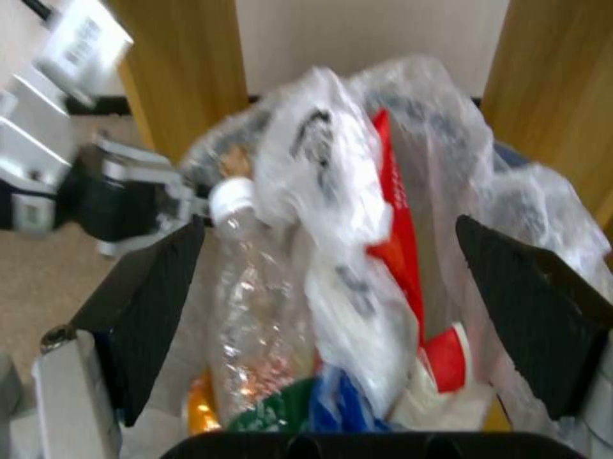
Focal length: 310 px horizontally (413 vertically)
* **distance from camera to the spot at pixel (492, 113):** 0.658 m
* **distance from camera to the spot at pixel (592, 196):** 0.419 m
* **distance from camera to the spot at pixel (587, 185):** 0.428 m
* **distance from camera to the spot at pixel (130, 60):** 0.338 m
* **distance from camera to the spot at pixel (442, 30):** 0.745 m
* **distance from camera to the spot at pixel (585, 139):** 0.429 m
